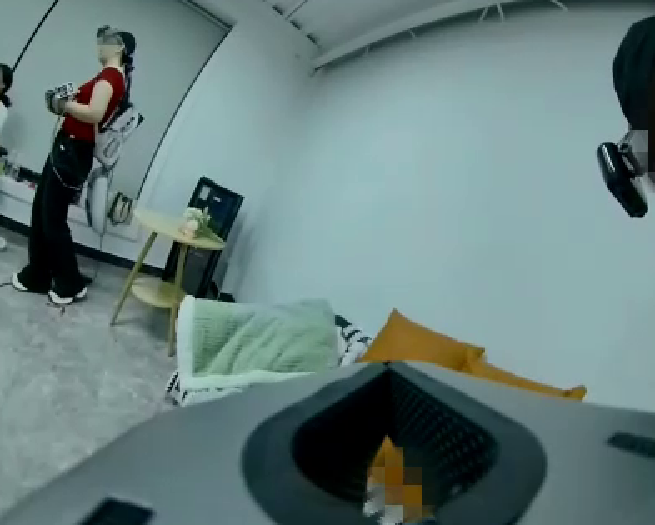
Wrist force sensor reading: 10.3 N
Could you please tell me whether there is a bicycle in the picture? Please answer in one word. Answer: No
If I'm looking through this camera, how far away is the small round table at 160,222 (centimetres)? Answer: 145.5cm.
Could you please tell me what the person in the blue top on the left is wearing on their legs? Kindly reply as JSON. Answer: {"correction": "The person's top is red, not blue.", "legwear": "black trousers"}
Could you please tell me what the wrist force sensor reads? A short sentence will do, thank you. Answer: The wrist force sensor reads 10.3 N.
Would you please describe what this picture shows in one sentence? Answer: It shows an indoor room with pale walls and a grey floor, where a person stands on the left near a small round two-tiered table, with a light green blanket and mustard-coloured cushions behind a grey and black gripper part in the foreground.
